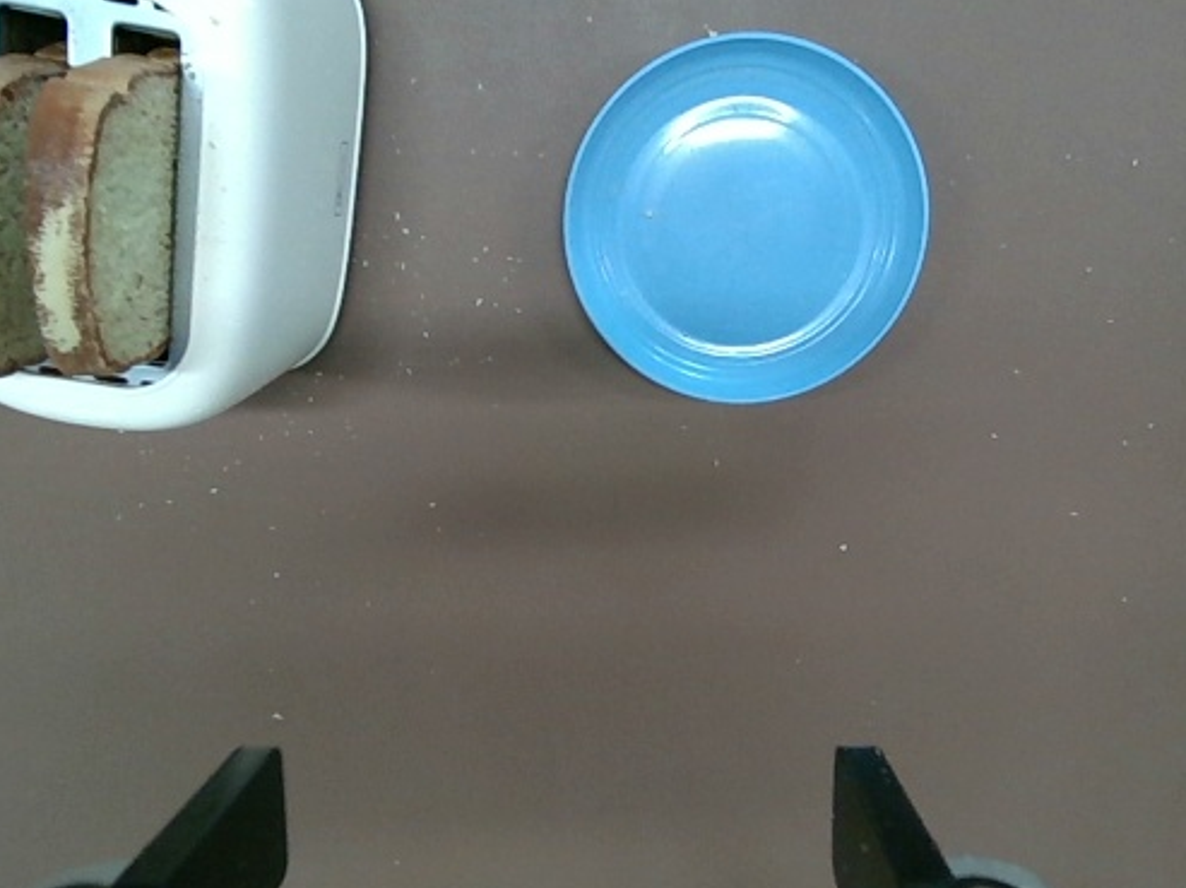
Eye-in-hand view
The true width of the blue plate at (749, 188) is 20 cm.
